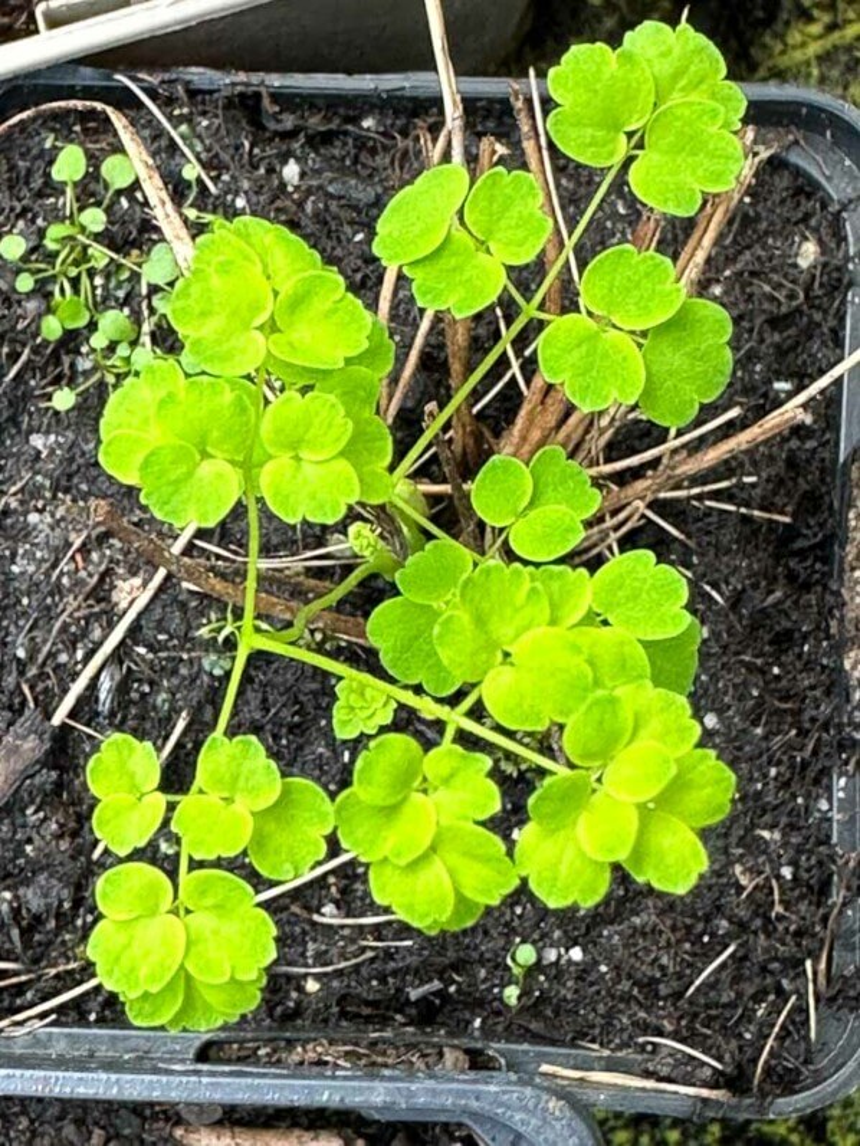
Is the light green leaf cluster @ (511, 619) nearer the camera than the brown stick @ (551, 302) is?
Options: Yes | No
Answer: Yes
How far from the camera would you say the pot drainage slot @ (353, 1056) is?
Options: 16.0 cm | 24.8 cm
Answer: 24.8 cm
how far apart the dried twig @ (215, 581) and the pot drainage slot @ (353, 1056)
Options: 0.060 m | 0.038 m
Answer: 0.060 m
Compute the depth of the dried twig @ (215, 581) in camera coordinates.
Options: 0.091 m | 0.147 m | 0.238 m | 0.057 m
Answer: 0.238 m
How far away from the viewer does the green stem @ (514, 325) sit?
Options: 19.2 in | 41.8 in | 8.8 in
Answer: 8.8 in
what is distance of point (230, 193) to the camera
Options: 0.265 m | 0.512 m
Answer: 0.265 m
